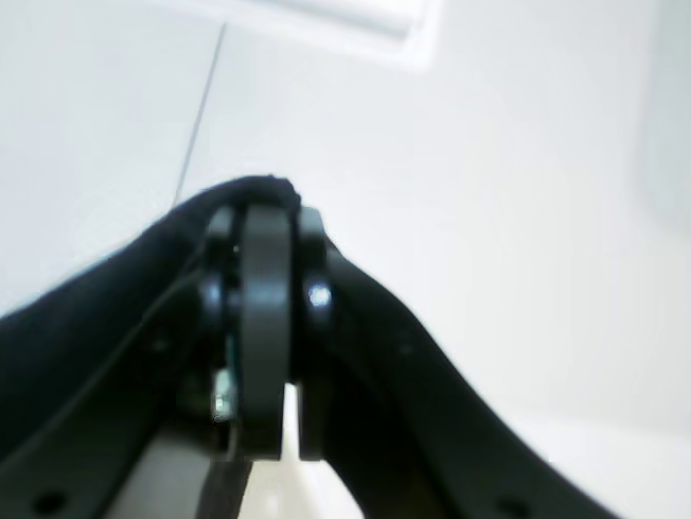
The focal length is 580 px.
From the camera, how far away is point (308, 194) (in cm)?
31.5

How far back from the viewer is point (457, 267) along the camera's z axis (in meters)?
0.325

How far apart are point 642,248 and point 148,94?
290 mm

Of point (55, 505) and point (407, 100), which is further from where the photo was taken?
point (407, 100)

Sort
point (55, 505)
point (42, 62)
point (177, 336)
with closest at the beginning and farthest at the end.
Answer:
point (55, 505), point (177, 336), point (42, 62)

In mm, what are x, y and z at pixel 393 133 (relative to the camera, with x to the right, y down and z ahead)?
(26, -70, 338)

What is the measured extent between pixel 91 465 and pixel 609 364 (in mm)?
322

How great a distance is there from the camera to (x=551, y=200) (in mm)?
349

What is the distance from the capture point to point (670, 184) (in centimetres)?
36.8

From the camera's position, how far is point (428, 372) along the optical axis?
0.079 meters

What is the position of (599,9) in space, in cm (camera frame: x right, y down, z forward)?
(15.6, -15.4, 39.3)

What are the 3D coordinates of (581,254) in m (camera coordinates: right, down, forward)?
(0.131, -0.002, 0.344)

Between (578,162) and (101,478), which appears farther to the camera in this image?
(578,162)

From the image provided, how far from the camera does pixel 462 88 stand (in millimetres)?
356

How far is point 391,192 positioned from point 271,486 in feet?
0.548

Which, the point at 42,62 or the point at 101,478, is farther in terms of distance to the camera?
the point at 42,62

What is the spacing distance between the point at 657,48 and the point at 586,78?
56 millimetres

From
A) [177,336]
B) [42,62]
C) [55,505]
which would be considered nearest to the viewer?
[55,505]

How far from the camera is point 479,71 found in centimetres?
36.1

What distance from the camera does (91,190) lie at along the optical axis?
291 mm

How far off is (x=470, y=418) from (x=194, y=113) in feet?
0.919

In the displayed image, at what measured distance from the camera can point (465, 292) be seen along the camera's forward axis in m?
0.323
